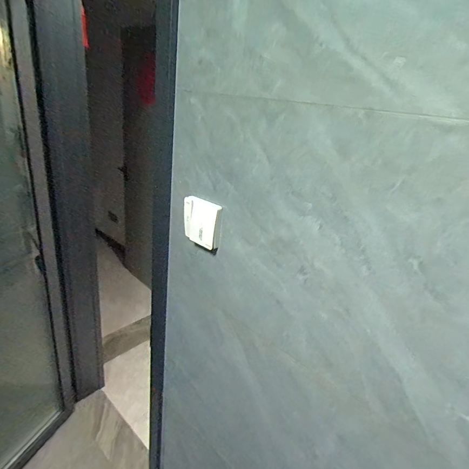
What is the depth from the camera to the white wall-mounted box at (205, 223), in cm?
59.5
